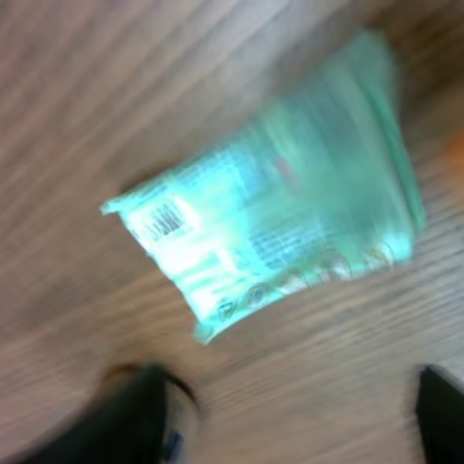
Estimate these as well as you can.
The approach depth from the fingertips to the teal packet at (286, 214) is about 8 cm.
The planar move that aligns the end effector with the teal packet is 0 cm to the left and 1 cm up.
